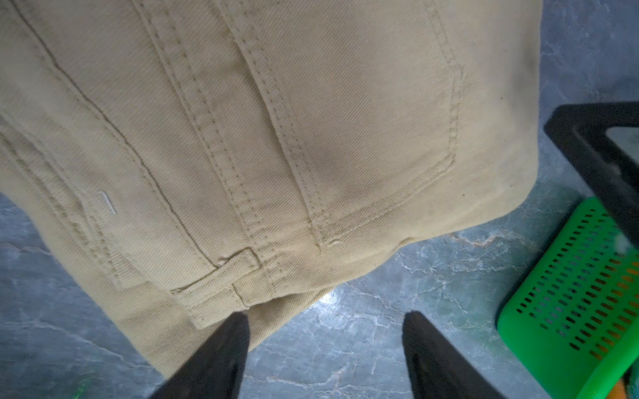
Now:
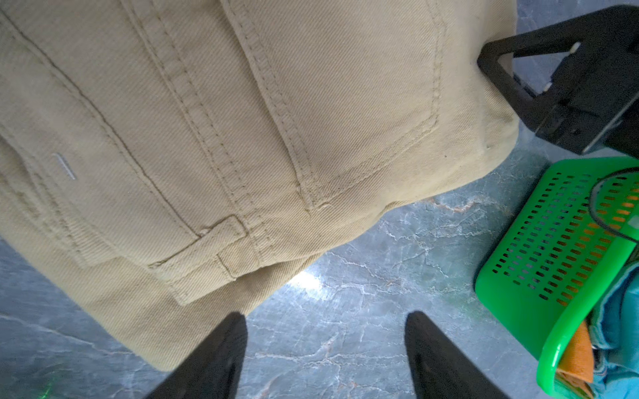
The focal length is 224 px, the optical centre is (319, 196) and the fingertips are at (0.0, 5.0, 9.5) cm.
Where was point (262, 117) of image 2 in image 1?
[279, 160]
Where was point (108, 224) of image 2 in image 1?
[139, 253]
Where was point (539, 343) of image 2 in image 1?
[570, 396]
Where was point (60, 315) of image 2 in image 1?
[97, 328]
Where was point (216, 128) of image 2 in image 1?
[237, 170]
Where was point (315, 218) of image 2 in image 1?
[325, 253]
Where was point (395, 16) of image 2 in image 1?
[410, 62]
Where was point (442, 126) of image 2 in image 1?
[460, 165]
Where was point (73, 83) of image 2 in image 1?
[120, 133]
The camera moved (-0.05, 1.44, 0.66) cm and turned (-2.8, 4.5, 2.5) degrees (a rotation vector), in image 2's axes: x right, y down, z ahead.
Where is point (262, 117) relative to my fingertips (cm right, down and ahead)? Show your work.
In image 1: (279, 160)
Lens distortion: small, but non-square pixels can throw off triangulation
Depth by eye ≈ 11.7 cm
Right of the camera ≈ -3.0 cm
Down from the camera ≈ -3.9 cm
Offset = (right, down, depth) − fingertips = (-3.0, -3.9, 11.7) − (0.0, 5.0, 9.5) = (-3.0, -8.9, 2.2) cm
Would the fingertips close on that exact spot? no
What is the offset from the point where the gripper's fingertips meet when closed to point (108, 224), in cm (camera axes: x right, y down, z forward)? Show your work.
In image 1: (139, 253)
Lens distortion: small, but non-square pixels can throw off triangulation
Depth by eye ≈ 10.8 cm
Right of the camera = (x − centre x) × depth ÷ focal length = (108 − 319) × 10.8 ÷ 224 = -10.2 cm
Down from the camera = (y − centre y) × depth ÷ focal length = (224 − 196) × 10.8 ÷ 224 = 1.4 cm
Offset = (right, down, depth) − fingertips = (-10.2, 1.4, 10.8) − (0.0, 5.0, 9.5) = (-10.2, -3.6, 1.3) cm
Would the fingertips close on that exact spot? no
